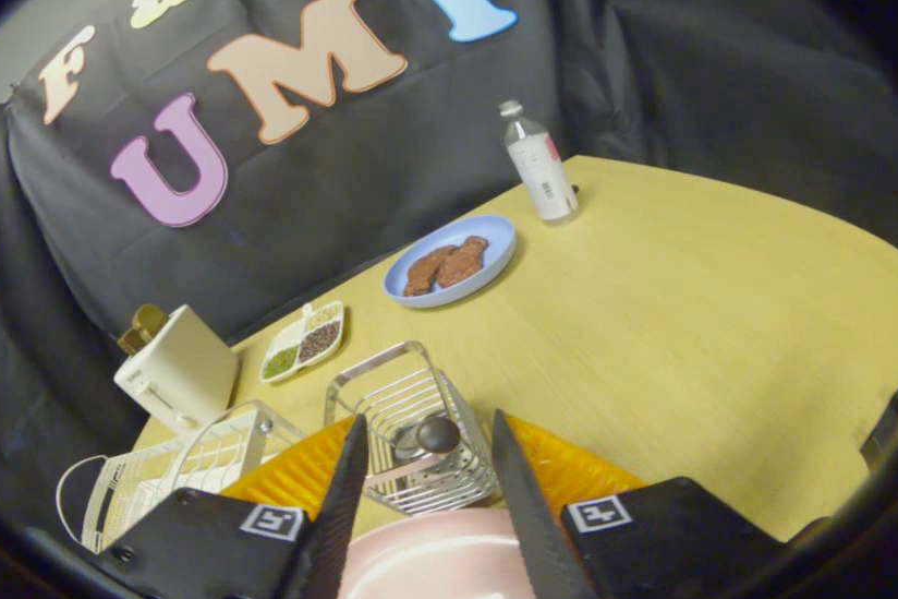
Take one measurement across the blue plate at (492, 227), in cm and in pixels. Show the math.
Physical size ~ 19.3 cm
Edge pixels: (388, 295), (514, 231)
Size in the image = sqrt((514 - 388)**2 + (295 - 231)**2) = 141 px
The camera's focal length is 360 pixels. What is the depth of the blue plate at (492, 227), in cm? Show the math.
Depth = focal length * physical size / size in the image = 360 * 19.3 / 141 = 49.3 cm
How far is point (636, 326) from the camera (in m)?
0.25
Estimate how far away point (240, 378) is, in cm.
51.4
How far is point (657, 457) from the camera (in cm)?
15.0
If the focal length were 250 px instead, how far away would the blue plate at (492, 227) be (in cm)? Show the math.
Depth = focal length * physical size / size in the image = 250 * 19.3 / 141 = 34.2 cm
